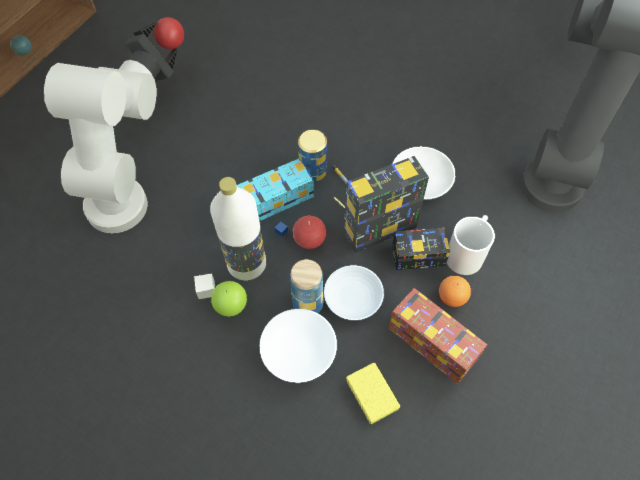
- From where this photo was taken, how far away is the sponge near (x=372, y=393)?
- approx. 1.22 meters
- Which one's further back, pixel (x=375, y=101) or pixel (x=439, y=261)?
- pixel (x=375, y=101)
- Under 0.6 meters from the camera, the mug near (x=470, y=238)? Answer yes or no.
- no
- the depth at the bowl near (x=298, y=345)?
- approx. 1.29 meters
- How far off is the box near (x=384, y=203) from whoever took this picture?
- approx. 1.27 meters
- I want to know how far the mug near (x=470, y=238) is from the bowl near (x=298, y=345).
- approx. 0.45 meters
